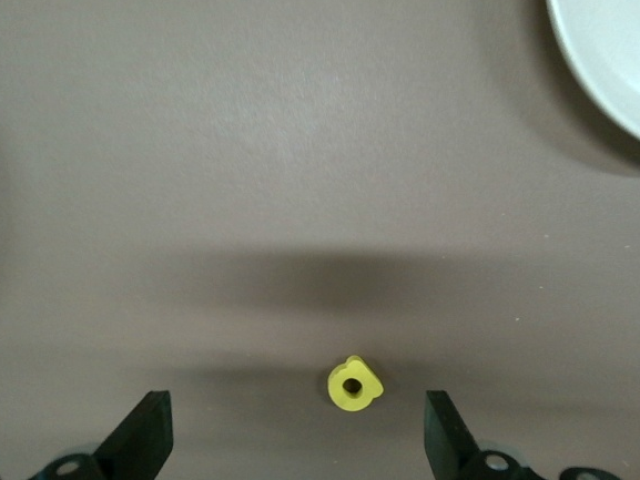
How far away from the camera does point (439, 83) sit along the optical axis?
214 mm

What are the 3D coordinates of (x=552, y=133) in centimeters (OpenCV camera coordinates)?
(12.0, -5.5, 21.7)

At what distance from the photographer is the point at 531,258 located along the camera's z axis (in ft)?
0.739

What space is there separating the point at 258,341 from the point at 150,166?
0.349ft

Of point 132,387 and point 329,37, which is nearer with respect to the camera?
point 329,37

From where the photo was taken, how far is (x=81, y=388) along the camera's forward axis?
0.232 m

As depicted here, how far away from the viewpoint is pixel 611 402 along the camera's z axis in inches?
9.28

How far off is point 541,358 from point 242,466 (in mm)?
175

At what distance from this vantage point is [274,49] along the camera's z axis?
212 mm

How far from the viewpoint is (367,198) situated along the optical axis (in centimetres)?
22.1

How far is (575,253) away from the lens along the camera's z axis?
0.225 meters

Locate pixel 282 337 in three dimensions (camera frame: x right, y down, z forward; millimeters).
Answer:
(-20, 52, 229)

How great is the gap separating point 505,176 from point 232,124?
0.142 meters

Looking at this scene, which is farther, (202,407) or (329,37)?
(202,407)

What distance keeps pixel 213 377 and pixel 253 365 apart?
0.074 feet

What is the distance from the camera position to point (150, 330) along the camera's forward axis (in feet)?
0.749

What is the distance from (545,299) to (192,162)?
19.9 cm

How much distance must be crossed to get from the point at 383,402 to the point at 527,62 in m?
0.193

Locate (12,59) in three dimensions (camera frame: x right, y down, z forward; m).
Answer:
(-0.151, -0.089, 0.212)

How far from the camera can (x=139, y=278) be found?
0.225 metres

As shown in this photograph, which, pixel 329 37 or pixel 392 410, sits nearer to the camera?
pixel 329 37
